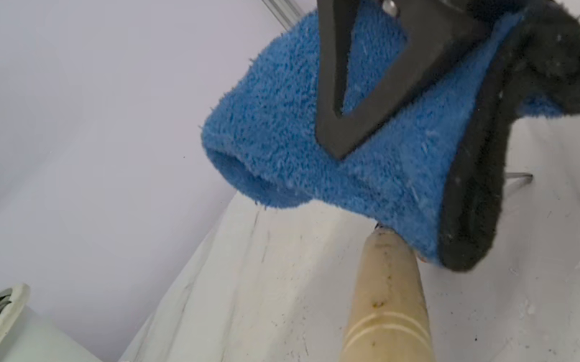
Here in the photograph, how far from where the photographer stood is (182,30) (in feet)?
2.461

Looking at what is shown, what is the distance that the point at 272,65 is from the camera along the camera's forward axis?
7.93 inches

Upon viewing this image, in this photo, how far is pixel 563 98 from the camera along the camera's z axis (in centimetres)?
12.1

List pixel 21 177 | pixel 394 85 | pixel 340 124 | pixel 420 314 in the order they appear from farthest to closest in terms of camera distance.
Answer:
pixel 21 177 → pixel 340 124 → pixel 394 85 → pixel 420 314

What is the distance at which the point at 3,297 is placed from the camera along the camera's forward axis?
1.547 feet

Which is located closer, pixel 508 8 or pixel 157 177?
pixel 508 8

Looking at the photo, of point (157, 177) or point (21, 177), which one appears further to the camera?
point (157, 177)

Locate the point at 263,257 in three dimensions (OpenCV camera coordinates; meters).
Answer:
(-0.022, 0.072, 0.520)

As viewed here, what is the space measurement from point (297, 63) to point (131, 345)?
1.662 feet

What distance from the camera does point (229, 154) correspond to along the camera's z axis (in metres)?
0.229

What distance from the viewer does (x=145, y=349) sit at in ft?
1.886

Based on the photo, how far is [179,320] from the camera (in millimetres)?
563

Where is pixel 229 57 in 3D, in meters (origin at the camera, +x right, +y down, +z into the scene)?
(-0.087, -0.182, 0.789)

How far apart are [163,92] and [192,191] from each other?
0.135 m

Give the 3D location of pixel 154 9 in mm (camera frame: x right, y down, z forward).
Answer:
(-182, -228, 729)

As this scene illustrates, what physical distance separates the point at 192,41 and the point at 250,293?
1.354 feet

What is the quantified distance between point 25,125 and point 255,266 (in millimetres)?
313

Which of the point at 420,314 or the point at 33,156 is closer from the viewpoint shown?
the point at 420,314

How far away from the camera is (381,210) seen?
17.5 centimetres

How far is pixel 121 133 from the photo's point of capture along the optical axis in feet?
2.227

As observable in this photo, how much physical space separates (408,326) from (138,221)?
0.601 m

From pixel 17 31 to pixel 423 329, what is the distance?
651mm

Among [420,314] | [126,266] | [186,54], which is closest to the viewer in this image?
[420,314]
